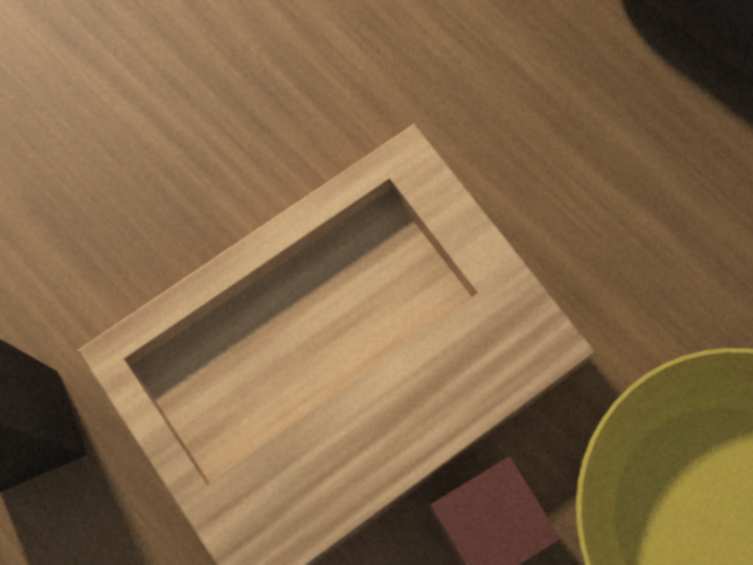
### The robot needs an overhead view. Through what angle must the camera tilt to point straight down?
15 deg

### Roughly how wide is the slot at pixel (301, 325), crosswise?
45 millimeters

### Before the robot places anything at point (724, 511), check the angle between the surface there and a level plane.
0 deg

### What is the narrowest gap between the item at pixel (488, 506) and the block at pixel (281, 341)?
7 millimeters

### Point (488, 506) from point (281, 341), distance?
80 millimeters

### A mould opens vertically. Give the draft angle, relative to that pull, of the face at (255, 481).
90 deg

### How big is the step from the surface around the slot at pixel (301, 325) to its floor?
11 millimeters

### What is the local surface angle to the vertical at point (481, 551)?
90 deg

